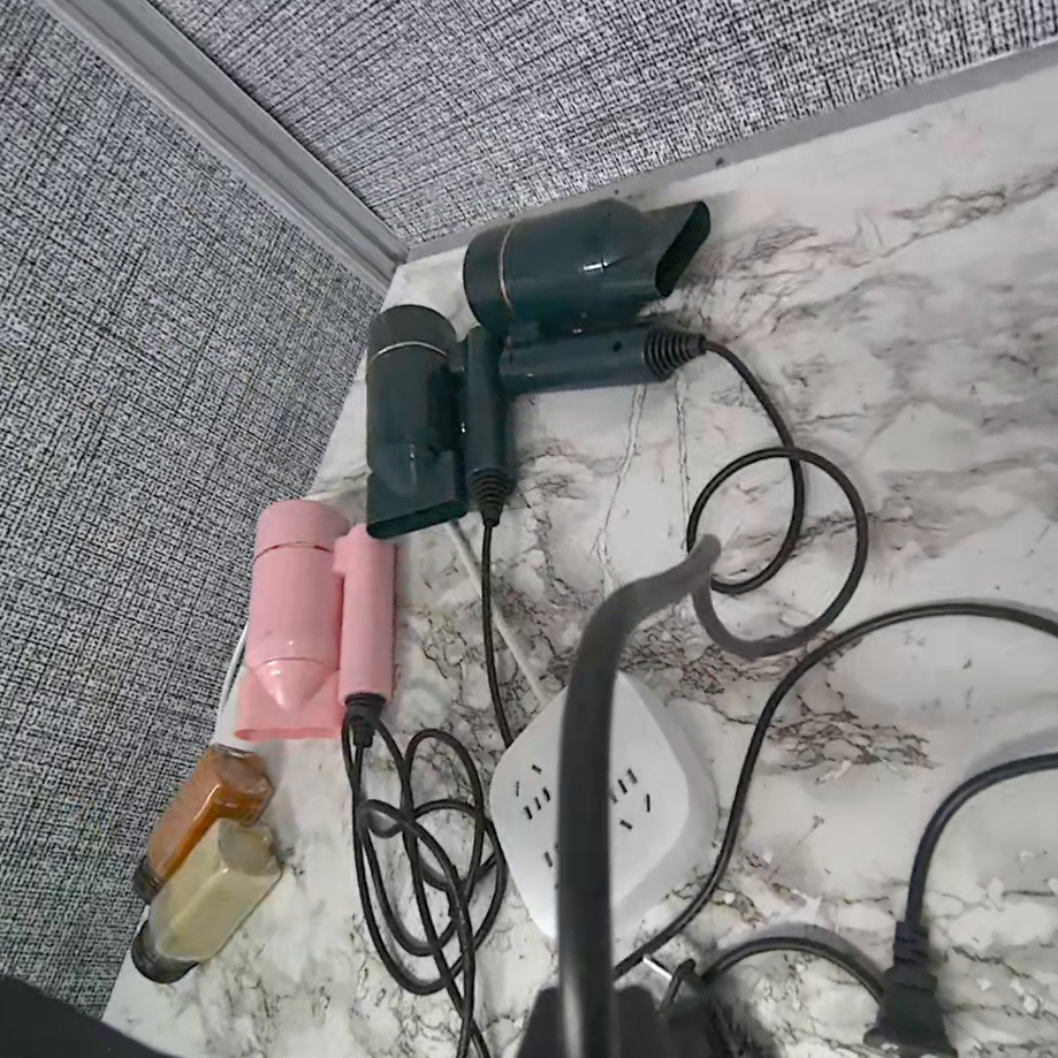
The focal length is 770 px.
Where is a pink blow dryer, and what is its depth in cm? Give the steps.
Pixel: (321, 594)
Opposite edges: (311, 737), (327, 506)
Apparent size = sqrt((327 - 311)^2 + (737 - 506)^2) = 232 px
Actual size: about 15.8 cm
Depth = focal length * actual size / apparent size = 770 * 15.8 / 232 = 52.4 cm
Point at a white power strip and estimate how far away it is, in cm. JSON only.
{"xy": [659, 781], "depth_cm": 33.8}
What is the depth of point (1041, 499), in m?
0.31
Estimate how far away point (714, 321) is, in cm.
45.8
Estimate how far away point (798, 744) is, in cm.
33.7
